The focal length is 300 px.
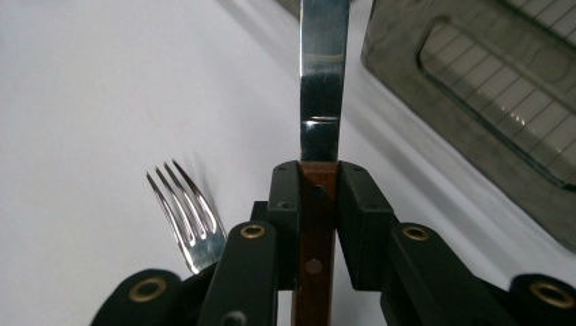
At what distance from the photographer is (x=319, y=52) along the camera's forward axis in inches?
3.34

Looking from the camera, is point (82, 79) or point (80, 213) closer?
point (80, 213)

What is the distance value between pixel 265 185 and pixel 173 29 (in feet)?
0.434

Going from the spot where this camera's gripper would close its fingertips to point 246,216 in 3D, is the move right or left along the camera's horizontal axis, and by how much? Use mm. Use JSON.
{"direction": "left", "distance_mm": 30}

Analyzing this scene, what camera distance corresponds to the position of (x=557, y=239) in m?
0.135

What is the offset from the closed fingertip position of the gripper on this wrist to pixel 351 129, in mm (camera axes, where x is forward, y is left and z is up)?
(53, -27, 25)

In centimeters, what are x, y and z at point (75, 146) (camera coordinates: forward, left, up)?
(18.1, 13.2, 1.0)

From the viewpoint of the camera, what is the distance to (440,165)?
153mm

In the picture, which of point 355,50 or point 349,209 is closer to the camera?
point 349,209

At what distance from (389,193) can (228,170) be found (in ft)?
0.284

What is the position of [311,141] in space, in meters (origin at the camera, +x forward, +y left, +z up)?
(0.092, -0.007, 0.006)

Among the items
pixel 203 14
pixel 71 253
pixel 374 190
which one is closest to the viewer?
pixel 374 190

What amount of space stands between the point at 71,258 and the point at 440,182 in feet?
0.655

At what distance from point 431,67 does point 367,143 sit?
4.9 cm

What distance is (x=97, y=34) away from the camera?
0.690ft

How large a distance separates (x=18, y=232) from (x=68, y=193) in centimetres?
3.4

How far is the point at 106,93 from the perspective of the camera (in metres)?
0.192

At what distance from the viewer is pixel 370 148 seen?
16.0 centimetres

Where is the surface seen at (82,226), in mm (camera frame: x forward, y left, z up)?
(164, 115, -35)

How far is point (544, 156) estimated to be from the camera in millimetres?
111

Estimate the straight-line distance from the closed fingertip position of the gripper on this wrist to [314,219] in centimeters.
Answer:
2.5

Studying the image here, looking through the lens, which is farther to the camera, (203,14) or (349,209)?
(203,14)

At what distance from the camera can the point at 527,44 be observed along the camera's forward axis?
9.1 centimetres

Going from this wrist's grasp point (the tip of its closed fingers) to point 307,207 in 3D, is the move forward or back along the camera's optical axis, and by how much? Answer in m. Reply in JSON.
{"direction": "back", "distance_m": 0.022}

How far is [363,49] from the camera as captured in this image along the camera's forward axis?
169mm

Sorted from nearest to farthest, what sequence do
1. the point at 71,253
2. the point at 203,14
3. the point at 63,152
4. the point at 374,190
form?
1. the point at 374,190
2. the point at 71,253
3. the point at 63,152
4. the point at 203,14

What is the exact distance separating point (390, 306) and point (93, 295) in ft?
0.502
